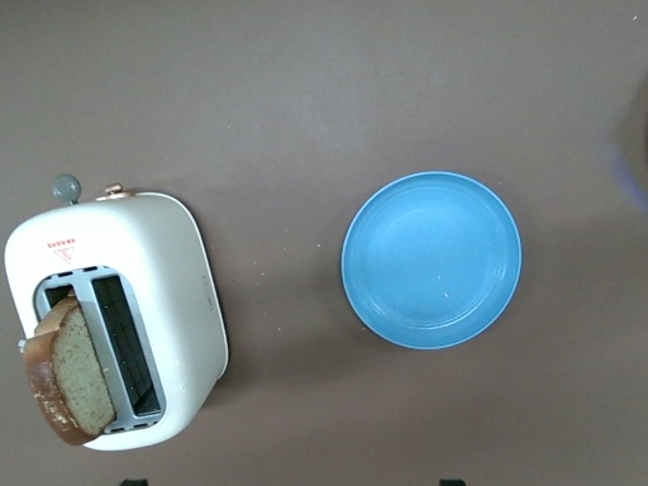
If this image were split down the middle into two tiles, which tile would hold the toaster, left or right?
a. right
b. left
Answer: b
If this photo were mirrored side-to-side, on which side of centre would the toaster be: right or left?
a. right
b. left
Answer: a
